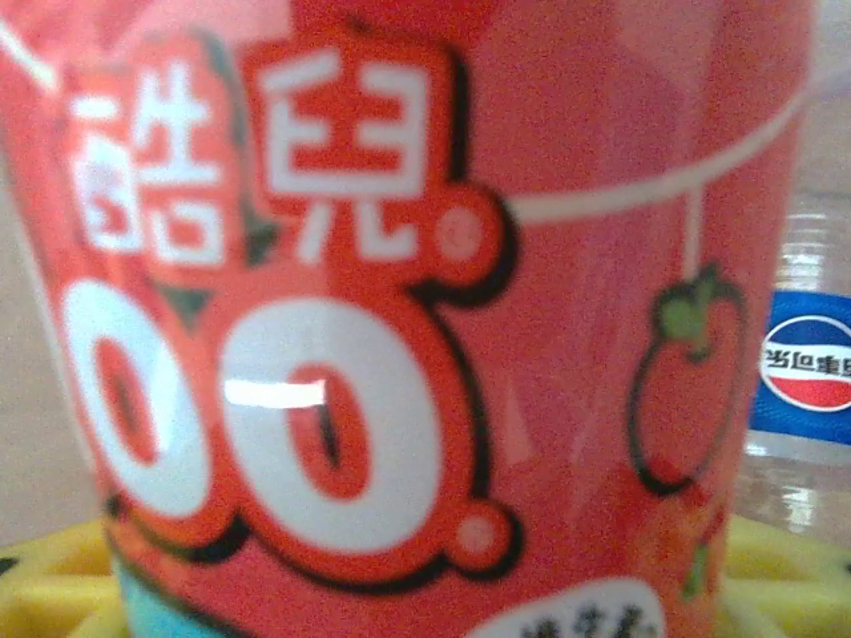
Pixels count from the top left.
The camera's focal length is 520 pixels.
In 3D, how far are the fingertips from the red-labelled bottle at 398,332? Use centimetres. 5.9cm.
